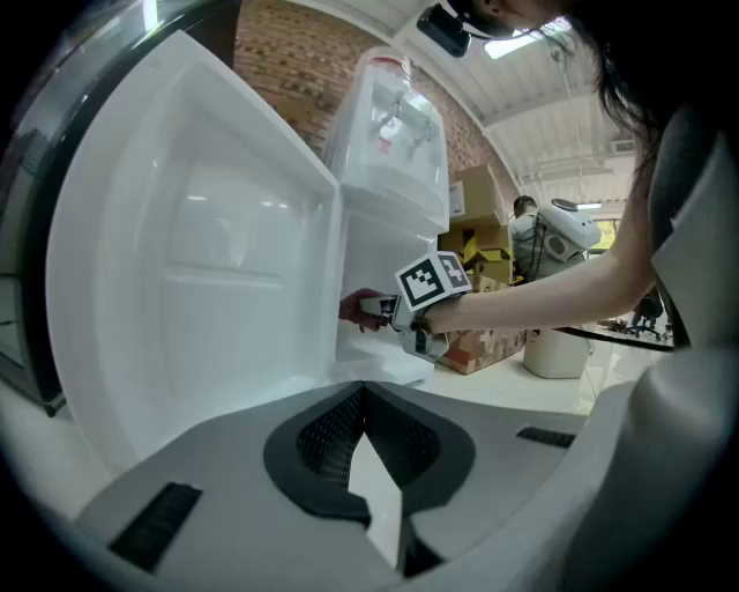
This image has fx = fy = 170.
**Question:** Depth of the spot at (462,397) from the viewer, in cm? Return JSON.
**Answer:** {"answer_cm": 35.0}

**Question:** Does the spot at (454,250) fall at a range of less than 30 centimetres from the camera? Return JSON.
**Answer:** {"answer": false}

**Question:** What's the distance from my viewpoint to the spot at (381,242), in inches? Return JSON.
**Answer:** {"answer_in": 18.6}

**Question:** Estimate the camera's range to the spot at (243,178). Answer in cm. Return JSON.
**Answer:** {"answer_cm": 13.8}

